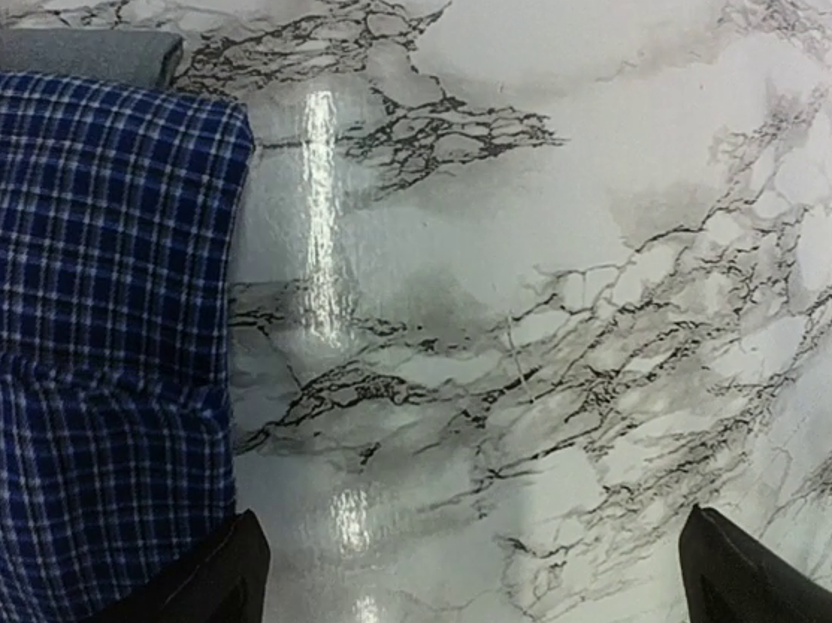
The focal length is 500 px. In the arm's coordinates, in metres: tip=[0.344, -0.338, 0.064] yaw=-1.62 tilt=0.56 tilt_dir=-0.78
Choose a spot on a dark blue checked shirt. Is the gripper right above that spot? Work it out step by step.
Dark blue checked shirt: pixel (112, 183)
Going straight down, the gripper lands at: (406, 464)
Error right in the picture: about -0.065 m
Error up in the picture: about 0.072 m
Picture right, in the arm's axes = (cos(yaw), sin(yaw)) = (cos(-1.62), sin(-1.62)) = (-0.049, -0.999)
Picture up, in the arm's axes = (-sin(yaw), cos(yaw)) = (0.999, -0.049)
Move = error right * picture right + error up * picture up = -0.065 * (-0.049, -0.999) + 0.072 * (0.999, -0.049) = (0.075, 0.061) m
New position = tip + move = (0.344, -0.338) + (0.075, 0.061) = (0.419, -0.277) m
Length of the move = sqrt(0.075^2 + 0.061^2) = 0.097 m
Lined up (within 0.02 m)? 0.097 >= 0.02, so no
